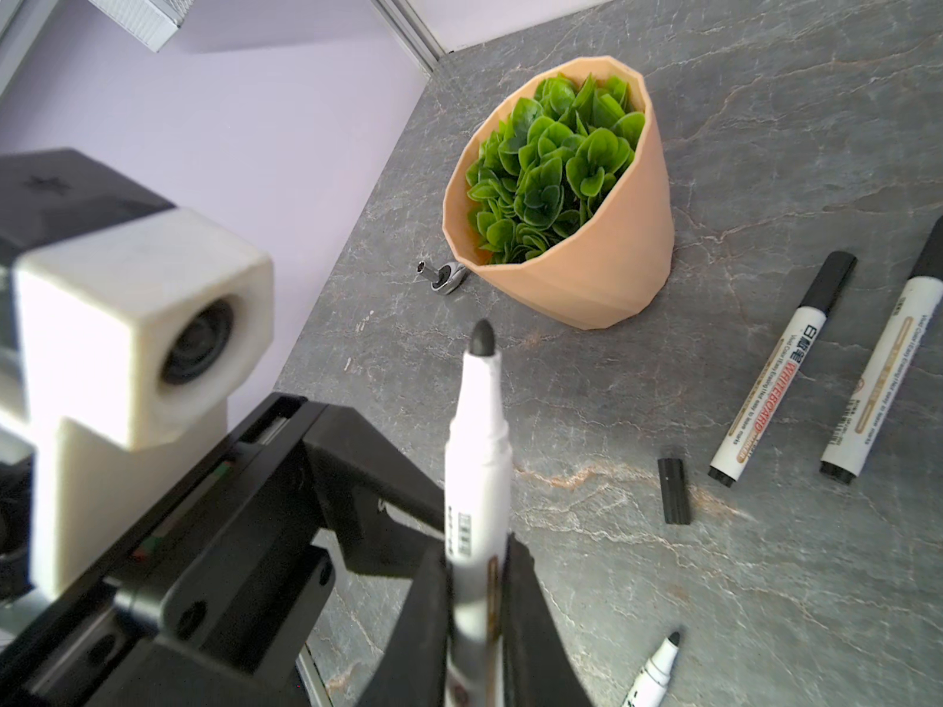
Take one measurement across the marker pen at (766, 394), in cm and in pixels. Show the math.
True span ≈ 13.8 cm
Edge pixels: (719, 480), (845, 252)
Span in pixels = √((845 − 719)² + (480 − 252)²) = 260 px
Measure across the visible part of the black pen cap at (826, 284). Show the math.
True span ≈ 3.4 cm
Edge pixels: (815, 308), (844, 251)
Span in pixels = √((844 − 815)² + (308 − 251)²) = 64 px
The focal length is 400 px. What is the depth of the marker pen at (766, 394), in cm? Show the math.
Depth = focal length × true span / span in pixels = 400 × 13.8 / 260 = 21.2 cm
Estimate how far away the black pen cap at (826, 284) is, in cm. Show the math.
Depth = focal length × true span / span in pixels = 400 × 3.4 / 64 = 21.2 cm
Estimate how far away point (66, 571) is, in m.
0.087
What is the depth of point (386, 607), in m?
0.342
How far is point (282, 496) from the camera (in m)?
0.125
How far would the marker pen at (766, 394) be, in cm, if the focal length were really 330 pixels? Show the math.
Depth = focal length × true span / span in pixels = 330 × 13.8 / 260 = 17.5 cm
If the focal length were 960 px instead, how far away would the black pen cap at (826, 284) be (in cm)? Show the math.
Depth = focal length × true span / span in pixels = 960 × 3.4 / 64 = 51.0 cm
